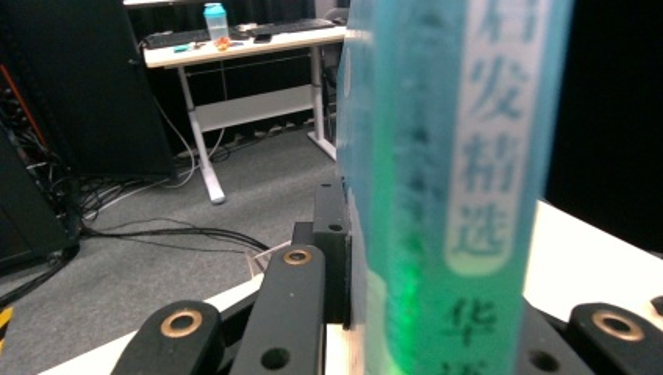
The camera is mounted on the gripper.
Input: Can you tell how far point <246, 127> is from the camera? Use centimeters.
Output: 228.4 centimeters or so.
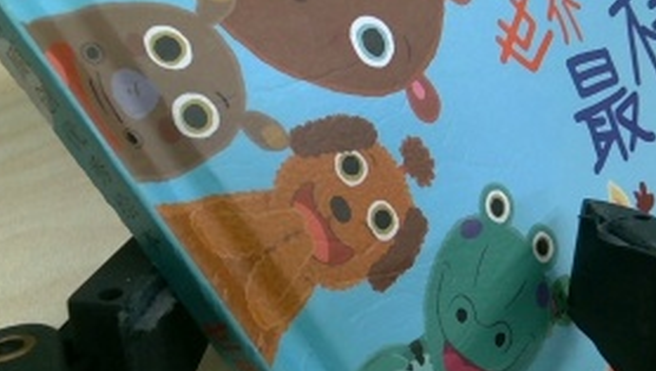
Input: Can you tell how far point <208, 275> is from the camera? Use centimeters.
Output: 6.6 centimeters or so.
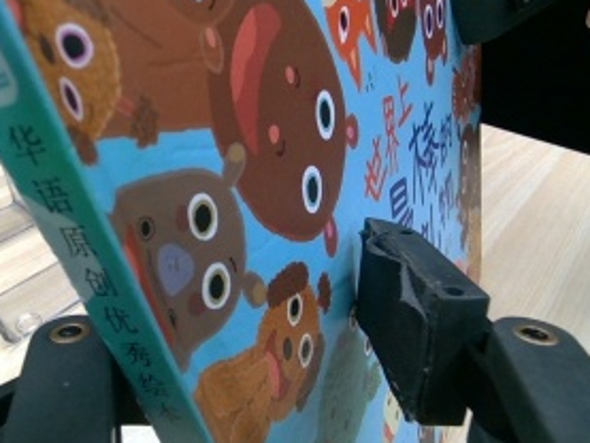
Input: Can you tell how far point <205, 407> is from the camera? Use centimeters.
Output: 6.2 centimeters or so.
